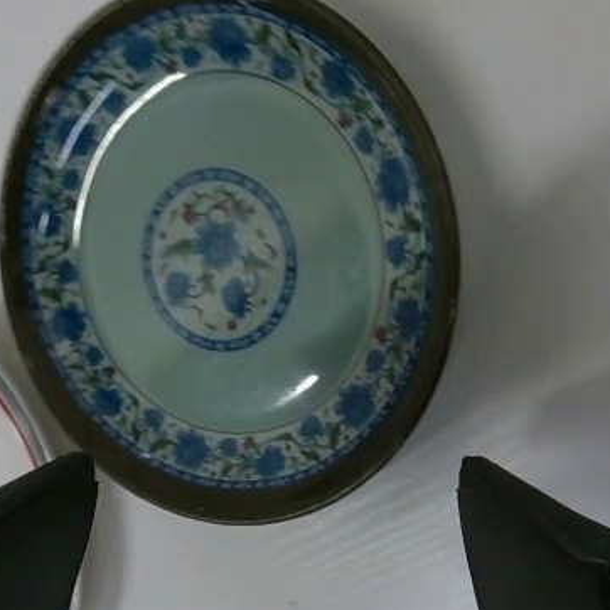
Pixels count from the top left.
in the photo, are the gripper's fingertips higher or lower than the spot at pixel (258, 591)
The gripper's fingertips are higher in the photo.
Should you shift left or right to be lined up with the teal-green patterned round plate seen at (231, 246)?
For the teal-green patterned round plate seen at (231, 246), it's left.
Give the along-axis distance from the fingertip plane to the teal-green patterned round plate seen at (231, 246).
Estimated 7.4 centimetres.
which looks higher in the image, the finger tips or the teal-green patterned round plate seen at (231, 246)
The teal-green patterned round plate seen at (231, 246) is higher in the image.
